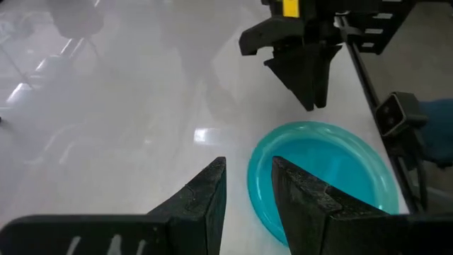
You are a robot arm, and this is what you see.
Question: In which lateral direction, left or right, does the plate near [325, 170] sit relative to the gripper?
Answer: right

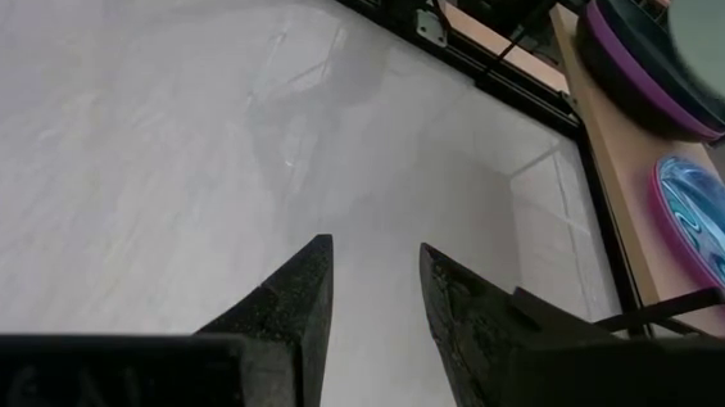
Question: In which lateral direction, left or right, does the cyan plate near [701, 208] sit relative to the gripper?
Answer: right

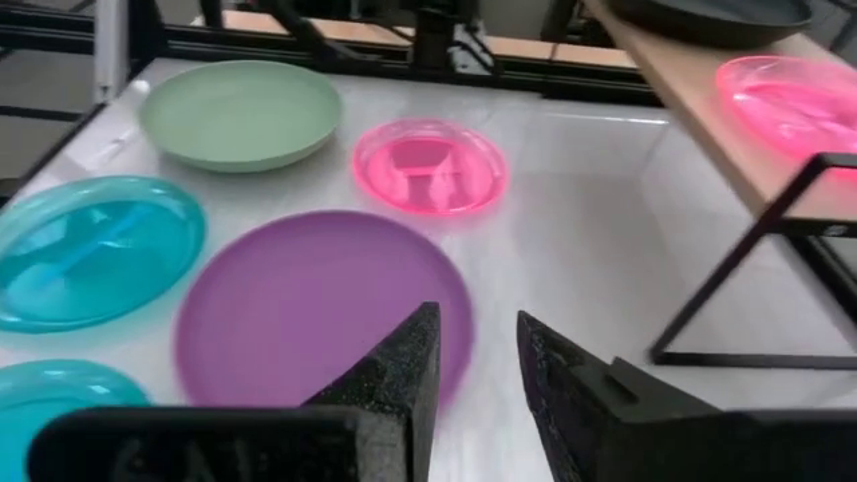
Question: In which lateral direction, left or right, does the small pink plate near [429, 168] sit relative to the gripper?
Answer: left

